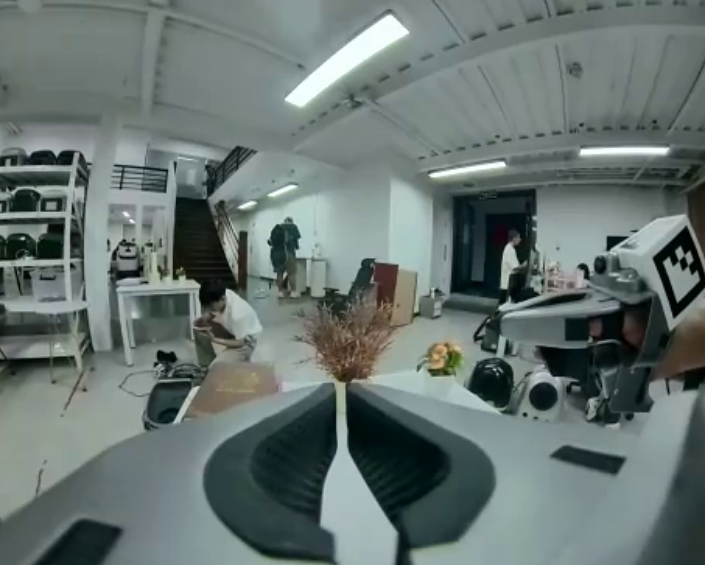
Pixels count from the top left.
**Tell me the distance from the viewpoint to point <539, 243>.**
3.77 m

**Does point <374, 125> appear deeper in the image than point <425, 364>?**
yes

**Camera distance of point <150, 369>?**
1.63 m

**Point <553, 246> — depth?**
3.59 m

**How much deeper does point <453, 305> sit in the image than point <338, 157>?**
1.00 m

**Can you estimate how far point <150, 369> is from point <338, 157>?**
3.87 m

